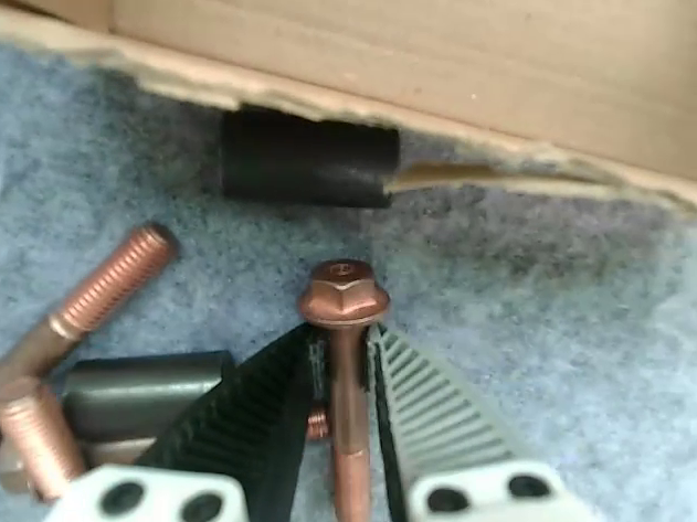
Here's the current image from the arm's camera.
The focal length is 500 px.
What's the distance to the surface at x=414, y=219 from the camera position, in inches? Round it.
5 in.
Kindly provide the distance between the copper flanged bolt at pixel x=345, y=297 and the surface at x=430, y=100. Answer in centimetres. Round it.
5 cm.
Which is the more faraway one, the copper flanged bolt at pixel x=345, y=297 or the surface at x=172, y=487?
The copper flanged bolt at pixel x=345, y=297.
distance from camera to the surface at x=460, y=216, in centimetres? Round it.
12 cm.
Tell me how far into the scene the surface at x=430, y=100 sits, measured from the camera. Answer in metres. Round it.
0.11 m.
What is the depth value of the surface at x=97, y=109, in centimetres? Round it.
11 cm.
